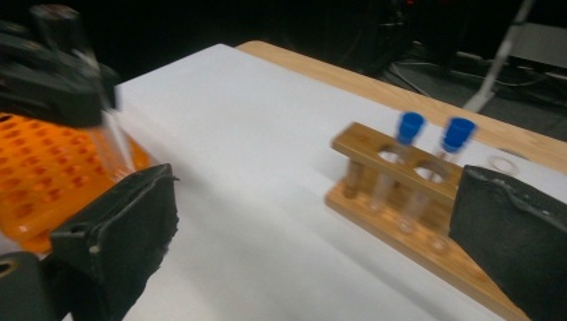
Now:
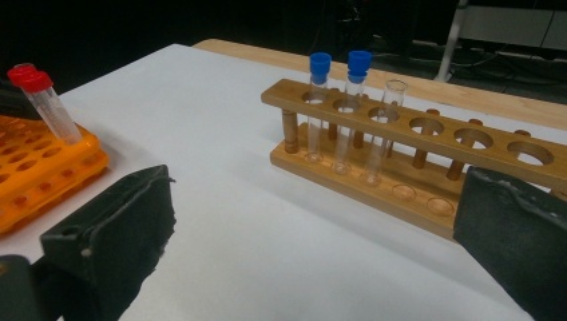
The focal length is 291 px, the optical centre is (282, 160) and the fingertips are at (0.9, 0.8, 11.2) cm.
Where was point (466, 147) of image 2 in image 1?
out of view
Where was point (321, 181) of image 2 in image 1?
[380, 235]
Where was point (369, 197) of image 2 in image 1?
[435, 265]
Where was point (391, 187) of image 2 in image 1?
[461, 258]
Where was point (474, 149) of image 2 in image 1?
out of view
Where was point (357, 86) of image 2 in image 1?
[450, 155]
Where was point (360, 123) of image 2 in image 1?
[445, 196]
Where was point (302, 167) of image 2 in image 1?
[361, 217]
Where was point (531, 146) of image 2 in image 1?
out of view
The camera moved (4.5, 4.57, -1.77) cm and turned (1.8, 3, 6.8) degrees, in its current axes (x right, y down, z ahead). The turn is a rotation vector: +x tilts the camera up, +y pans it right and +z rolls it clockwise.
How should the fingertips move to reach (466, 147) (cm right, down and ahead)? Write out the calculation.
Match in image 1: out of view, so can't triangulate
Depth ~ 18.2 cm
Right of the camera = (x - centre x) * depth / focal length = (466 - 282) * 18.2 / 291 = 11.5 cm
Down from the camera = (y - centre y) * depth / focal length = (147 - 160) * 18.2 / 291 = -0.8 cm
From the fingertips = (right, down, depth) - fingertips = (11.5, -0.8, 18.2) - (0.9, 0.8, 11.2) = (10.6, -1.6, 7.0) cm
Is that point where the fingertips would close? no
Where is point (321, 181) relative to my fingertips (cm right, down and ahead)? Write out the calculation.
Match in image 1: (380, 235)
Lens distortion: small
With the camera's turn undone = (380, 235) rotated by (-1.8, -3, -6.8) degrees = (373, 232)
Shift in x = 373 - 321 = 52 px
Pixels from centre = 373 - 282 = 91 px
Depth = (focal length * move right - pixels from centre * move ahead) / shift = (291 * 4.5 - 91 * (-1.77)) / 52 = (1309.5 - (-161.07)) / 52 = 1470.57 / 52 = 28.3 cm
Right of the camera = (x - centre x) * depth / focal length = (321 - 282) * 28.3 / 291 = 3.8 cm
Down from the camera = (y - centre y) * depth / focal length = (181 - 160) * 28.3 / 291 = 2.0 cm
From the fingertips = (right, down, depth) - fingertips = (3.8, 2.0, 28.3) - (0.9, 0.8, 11.2) = (2.9, 1.2, 17.1) cm
Is that point where the fingertips would close? no
